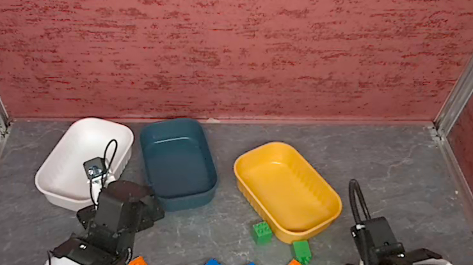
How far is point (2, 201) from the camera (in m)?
1.09
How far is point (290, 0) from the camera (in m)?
0.98
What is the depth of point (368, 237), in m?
0.75
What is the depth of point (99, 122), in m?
1.16
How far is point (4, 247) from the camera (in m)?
1.00
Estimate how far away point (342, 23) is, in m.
1.03
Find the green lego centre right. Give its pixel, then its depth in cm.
(302, 248), 96.9 cm
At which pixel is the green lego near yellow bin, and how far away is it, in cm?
(263, 234), 98.5 cm
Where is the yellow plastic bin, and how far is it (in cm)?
(286, 191), 110.8 cm
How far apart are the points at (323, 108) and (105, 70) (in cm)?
57.3
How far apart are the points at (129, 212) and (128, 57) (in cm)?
55.2
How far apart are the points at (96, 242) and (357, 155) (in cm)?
75.2
